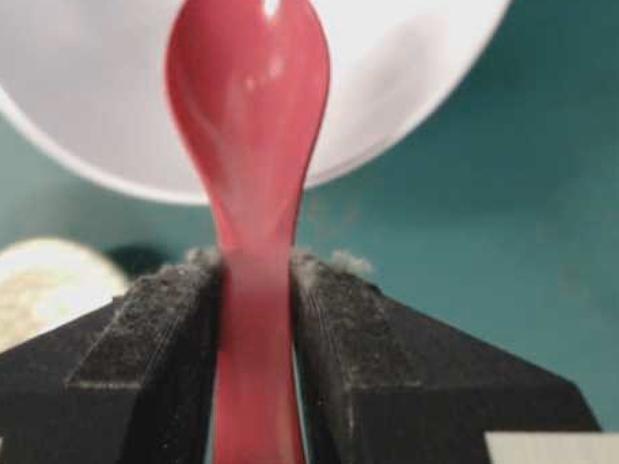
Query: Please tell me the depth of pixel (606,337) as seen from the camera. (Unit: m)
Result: 0.260 m
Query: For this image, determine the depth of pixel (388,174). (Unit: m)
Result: 0.272 m
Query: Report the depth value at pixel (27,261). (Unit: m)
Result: 0.259 m
